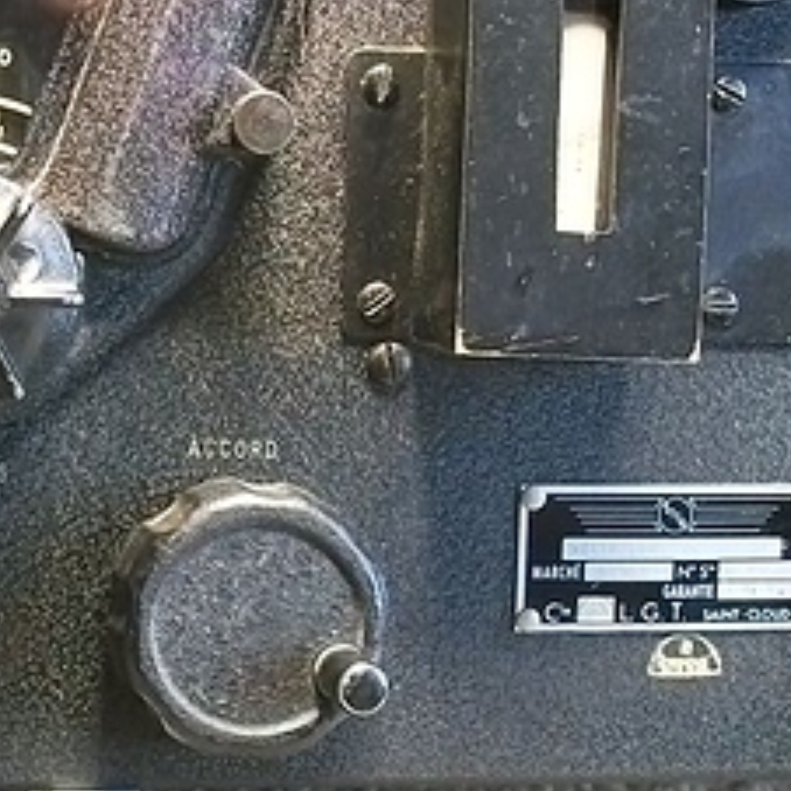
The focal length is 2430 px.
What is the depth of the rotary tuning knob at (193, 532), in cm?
48.9
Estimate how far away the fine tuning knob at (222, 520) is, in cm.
48.9
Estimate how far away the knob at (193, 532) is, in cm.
48.9
